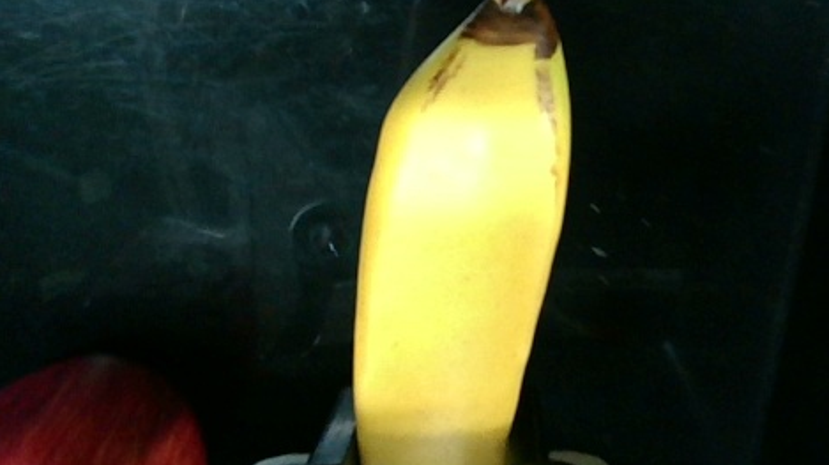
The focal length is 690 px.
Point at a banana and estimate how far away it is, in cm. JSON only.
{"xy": [463, 216], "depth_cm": 11.3}
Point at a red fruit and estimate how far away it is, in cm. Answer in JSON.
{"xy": [85, 432], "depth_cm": 17.5}
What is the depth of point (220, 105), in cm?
19.0
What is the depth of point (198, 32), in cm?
18.3
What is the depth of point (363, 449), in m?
0.136
